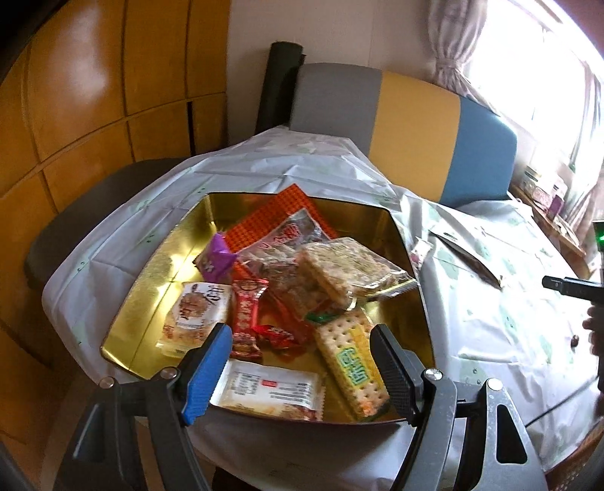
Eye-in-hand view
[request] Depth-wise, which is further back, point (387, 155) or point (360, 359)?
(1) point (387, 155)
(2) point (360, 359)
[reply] 1
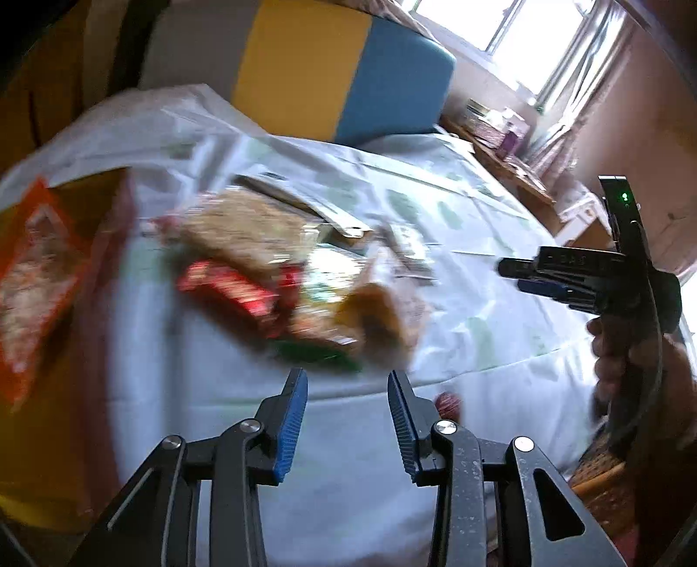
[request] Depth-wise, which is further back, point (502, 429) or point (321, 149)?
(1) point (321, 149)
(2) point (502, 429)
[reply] 1
